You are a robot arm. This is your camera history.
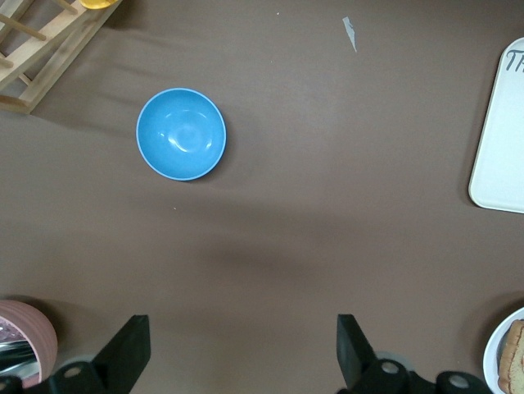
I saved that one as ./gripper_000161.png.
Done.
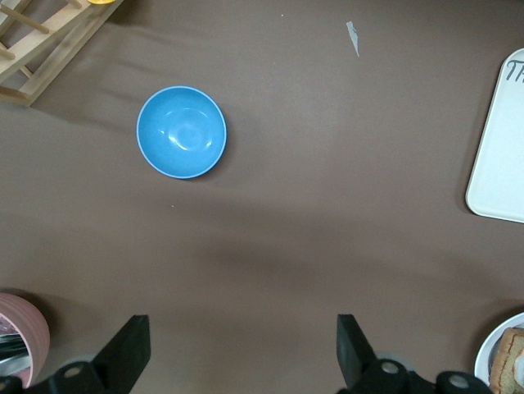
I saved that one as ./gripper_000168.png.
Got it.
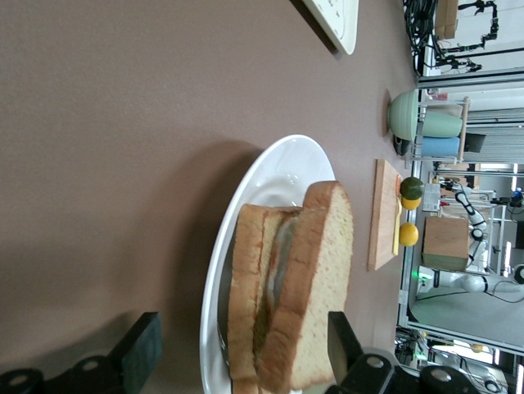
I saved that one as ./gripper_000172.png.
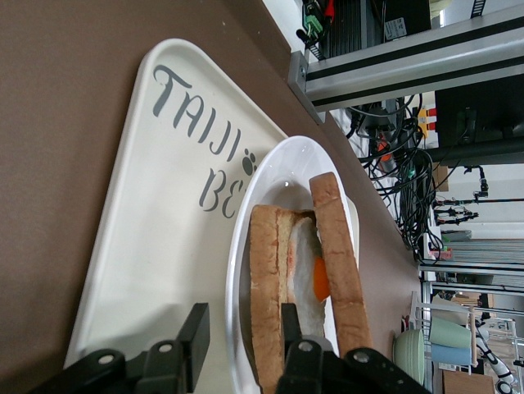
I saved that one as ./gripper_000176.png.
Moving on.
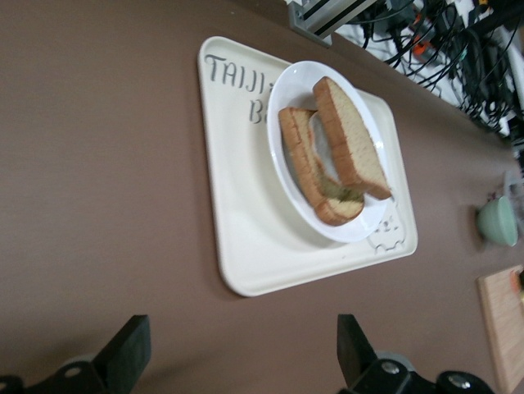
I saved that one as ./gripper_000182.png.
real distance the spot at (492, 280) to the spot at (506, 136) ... 70 centimetres
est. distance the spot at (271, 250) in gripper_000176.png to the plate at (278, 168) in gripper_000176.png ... 6 centimetres
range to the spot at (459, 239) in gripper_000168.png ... 53 centimetres
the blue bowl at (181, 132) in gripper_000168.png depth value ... 51 centimetres
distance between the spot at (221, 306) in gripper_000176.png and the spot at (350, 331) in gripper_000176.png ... 8 centimetres
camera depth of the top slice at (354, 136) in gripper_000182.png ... 33 centimetres
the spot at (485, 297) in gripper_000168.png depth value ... 55 centimetres
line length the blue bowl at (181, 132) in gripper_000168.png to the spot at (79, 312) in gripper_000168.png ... 38 centimetres
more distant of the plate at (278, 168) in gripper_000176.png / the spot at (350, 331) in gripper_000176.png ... the plate at (278, 168) in gripper_000176.png
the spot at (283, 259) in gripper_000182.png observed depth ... 33 centimetres
